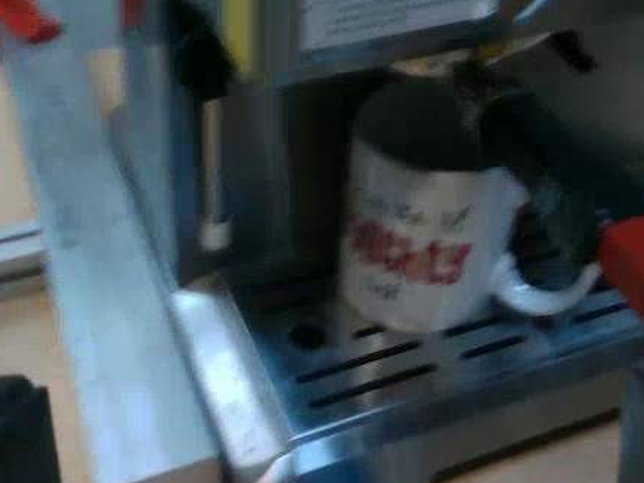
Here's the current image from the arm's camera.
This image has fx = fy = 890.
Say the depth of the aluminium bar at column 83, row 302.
Depth: 44 centimeters.
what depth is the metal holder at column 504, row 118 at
Maybe 31 centimeters.
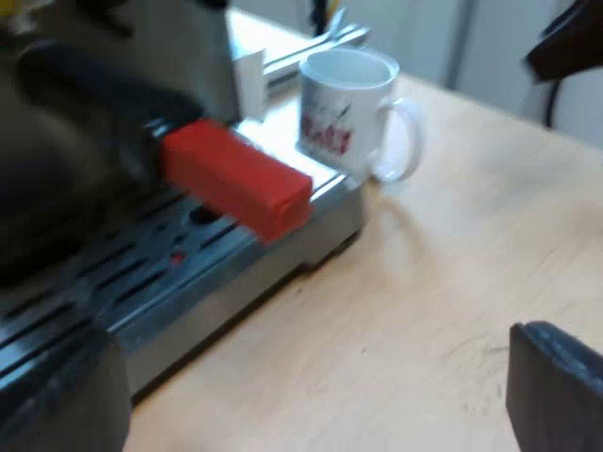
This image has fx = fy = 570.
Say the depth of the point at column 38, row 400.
Depth: 9 centimeters.
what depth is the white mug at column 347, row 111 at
Maybe 46 centimeters.
